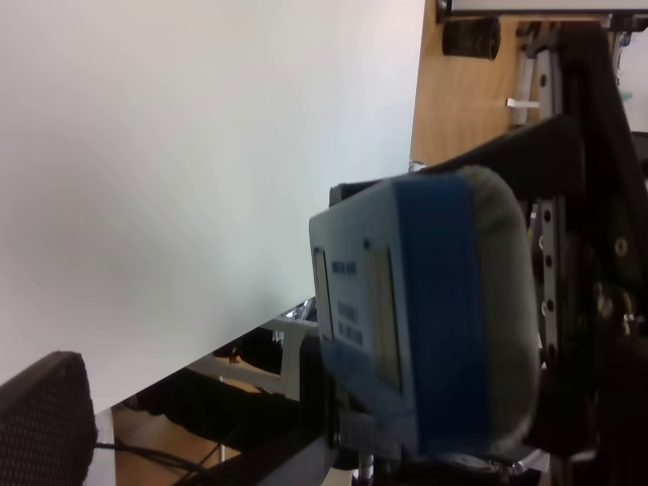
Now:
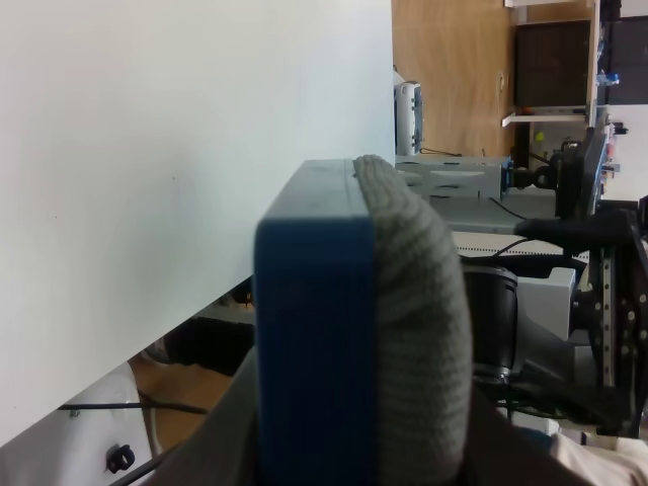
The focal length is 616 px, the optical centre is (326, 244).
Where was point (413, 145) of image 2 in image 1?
hidden
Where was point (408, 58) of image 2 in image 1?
[411, 140]
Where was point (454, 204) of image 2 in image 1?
hidden
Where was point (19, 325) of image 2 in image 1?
[33, 342]
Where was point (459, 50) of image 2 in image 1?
[460, 140]
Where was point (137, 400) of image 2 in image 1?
[112, 441]
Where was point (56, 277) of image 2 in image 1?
[76, 299]
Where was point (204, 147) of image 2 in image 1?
[232, 192]
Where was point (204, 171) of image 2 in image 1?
[229, 215]
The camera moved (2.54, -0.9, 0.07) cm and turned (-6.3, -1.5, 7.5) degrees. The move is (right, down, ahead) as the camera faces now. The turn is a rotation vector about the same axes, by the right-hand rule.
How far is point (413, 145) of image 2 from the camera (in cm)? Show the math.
Same point in image 1: hidden, so can't triangulate
Depth by eye ~ 159.8 cm
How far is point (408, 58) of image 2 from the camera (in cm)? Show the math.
Same point in image 1: (411, 140)
Lens distortion: small
Without the rotation = (411, 140) rotated by (6.3, 1.5, -7.5) degrees = (411, 57)
Disparity in x = 411 - 408 = 3 px, too small to triangulate
Depth by eye ~ 417.7 cm
